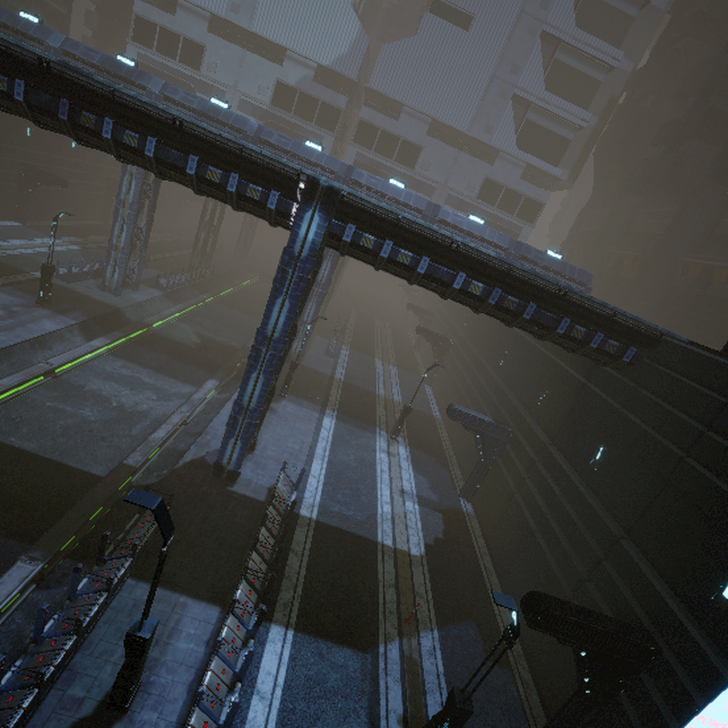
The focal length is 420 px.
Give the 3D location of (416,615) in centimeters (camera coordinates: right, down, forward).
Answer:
(188, 906, 1468)

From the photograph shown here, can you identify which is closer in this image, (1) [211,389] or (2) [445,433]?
(1) [211,389]

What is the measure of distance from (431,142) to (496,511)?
1704 inches

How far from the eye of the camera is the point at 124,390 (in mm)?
22088

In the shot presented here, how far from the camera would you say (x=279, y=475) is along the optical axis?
17.6 m

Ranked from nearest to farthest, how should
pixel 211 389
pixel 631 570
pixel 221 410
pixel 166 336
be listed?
pixel 631 570
pixel 221 410
pixel 211 389
pixel 166 336

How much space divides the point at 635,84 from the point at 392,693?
212ft

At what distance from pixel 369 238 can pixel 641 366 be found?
421 inches

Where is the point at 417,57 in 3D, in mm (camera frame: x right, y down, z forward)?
(5730, -32644, 46910)

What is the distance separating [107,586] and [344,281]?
238 ft

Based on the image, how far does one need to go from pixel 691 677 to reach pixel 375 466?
15.2m

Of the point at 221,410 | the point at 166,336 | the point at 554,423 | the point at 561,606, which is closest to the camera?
the point at 561,606

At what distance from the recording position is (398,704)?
11.5m

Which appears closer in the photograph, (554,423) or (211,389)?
(554,423)

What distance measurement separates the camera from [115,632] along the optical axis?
10.4 metres

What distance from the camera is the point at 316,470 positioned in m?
20.4

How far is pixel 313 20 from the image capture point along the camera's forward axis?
46169 millimetres

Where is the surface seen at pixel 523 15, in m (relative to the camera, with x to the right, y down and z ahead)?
(16.40, -35.83, 45.60)

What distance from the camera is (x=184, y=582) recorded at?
40.5ft

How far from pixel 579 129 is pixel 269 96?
116 ft

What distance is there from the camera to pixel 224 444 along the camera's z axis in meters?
16.6

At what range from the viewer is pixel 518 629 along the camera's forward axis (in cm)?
878

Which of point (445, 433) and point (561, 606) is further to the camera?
point (445, 433)
